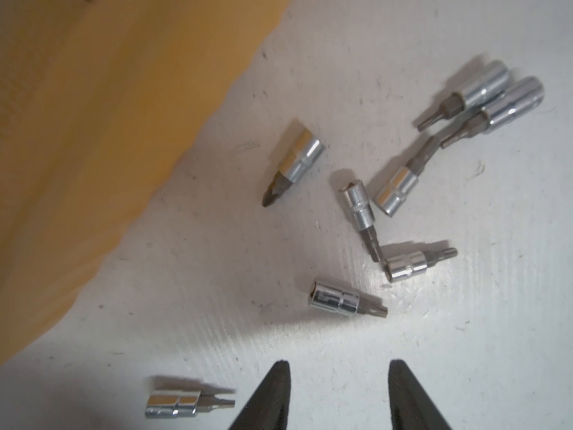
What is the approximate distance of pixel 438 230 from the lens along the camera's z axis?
103mm

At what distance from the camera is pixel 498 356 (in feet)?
0.378

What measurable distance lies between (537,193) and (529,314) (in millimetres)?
61

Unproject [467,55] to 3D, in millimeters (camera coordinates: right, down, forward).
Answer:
(72, -60, 89)

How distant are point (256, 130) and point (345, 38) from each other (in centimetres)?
4.7

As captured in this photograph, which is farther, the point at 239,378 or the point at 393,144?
the point at 239,378

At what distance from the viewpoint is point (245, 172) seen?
10.3 cm

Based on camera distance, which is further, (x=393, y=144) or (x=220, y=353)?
(x=220, y=353)

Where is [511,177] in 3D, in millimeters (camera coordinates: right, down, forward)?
(101, -16, 96)

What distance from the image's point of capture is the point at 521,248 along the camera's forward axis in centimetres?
10.2

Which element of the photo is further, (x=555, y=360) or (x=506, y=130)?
(x=555, y=360)

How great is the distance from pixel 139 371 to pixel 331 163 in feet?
0.423

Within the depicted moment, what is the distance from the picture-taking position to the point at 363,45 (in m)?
0.091

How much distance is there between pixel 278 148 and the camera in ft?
0.329

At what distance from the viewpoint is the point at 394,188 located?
3.79 inches

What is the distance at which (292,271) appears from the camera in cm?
11.0

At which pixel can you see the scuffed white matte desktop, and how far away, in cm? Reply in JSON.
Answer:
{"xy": [521, 334], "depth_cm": 11.2}

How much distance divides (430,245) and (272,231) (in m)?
0.073
